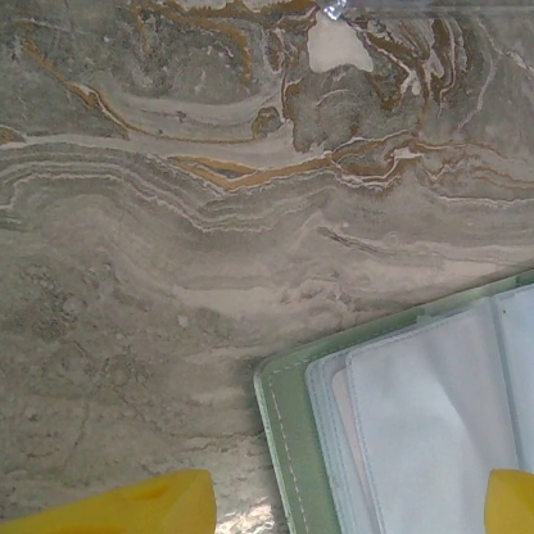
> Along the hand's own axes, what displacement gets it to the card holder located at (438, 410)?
right 29mm; down 27mm; forward 63mm
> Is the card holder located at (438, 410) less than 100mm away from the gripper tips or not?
yes
